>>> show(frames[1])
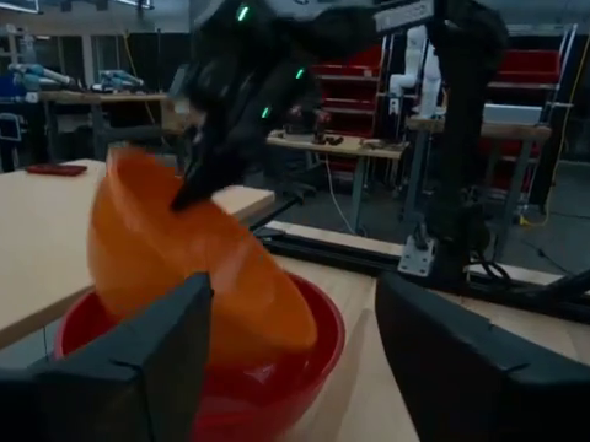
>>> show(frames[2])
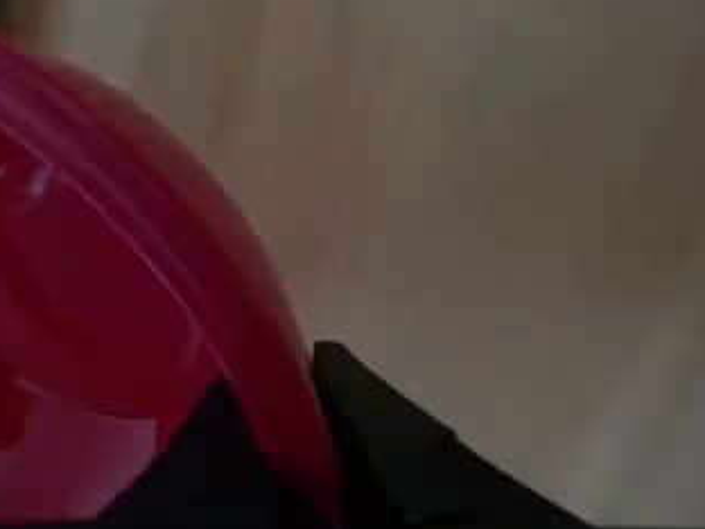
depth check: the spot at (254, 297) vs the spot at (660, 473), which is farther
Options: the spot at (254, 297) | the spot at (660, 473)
the spot at (660, 473)
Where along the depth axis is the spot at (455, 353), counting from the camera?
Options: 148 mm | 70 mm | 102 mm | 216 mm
148 mm
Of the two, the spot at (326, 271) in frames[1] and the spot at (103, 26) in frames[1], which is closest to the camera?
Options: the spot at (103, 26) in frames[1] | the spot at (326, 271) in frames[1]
the spot at (326, 271) in frames[1]
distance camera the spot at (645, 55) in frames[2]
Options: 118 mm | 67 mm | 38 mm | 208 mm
118 mm
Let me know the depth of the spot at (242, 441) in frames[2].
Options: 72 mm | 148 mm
72 mm
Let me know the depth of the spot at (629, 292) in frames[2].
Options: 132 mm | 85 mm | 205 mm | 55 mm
132 mm
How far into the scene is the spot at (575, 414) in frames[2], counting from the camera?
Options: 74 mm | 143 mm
143 mm
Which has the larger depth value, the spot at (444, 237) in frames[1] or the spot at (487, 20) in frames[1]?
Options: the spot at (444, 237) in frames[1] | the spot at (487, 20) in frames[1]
the spot at (444, 237) in frames[1]
